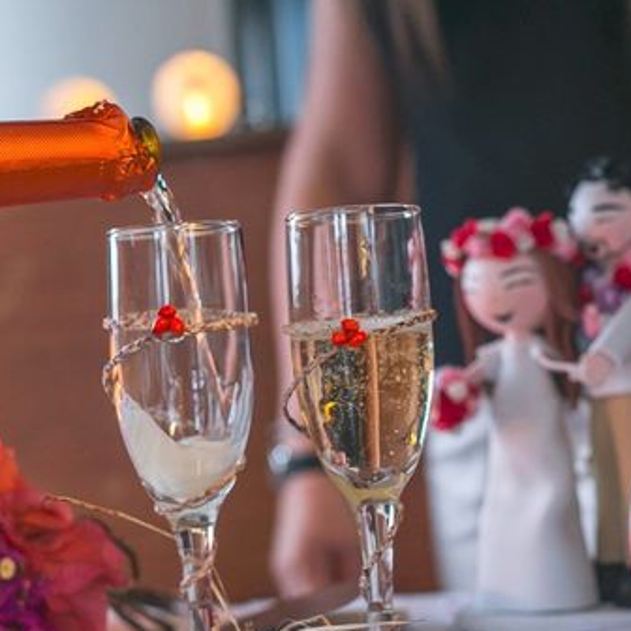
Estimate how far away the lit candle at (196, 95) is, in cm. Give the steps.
Edge pixels: (197, 48), (197, 140)
Physical span ≈ 21.5 cm
Span in pixels = 140 − 48 = 92 px
Focal length ≈ 1620 px
Distance = focal length × physical span / span in pixels = 1620 × 21.5 / 92 = 378.6 cm
